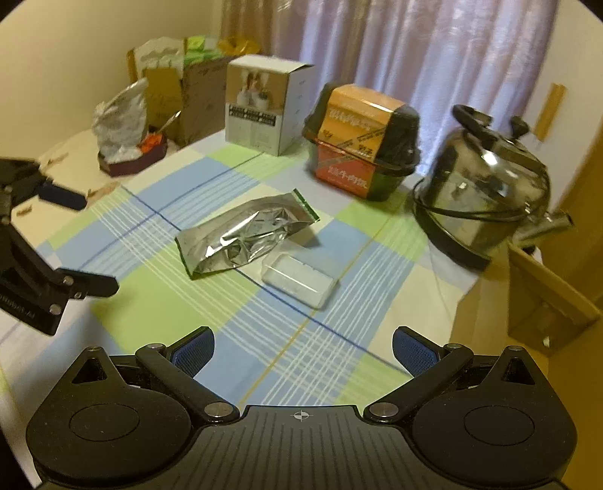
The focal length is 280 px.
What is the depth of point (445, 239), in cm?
41.4
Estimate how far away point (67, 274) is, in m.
0.12
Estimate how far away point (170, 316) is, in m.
0.30
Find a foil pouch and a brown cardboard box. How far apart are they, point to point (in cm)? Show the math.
Foil pouch: pixel (245, 232), depth ≈ 33.9 cm
Brown cardboard box: pixel (199, 94), depth ≈ 102.5 cm
Offset in the image plane ≈ 79.7 cm
Depth offset = 102.5 - 33.9 = 68.6 cm
Distance = √(offset in the image plane² + depth offset²) = √(79.7² + 68.6²) = 105.2 cm
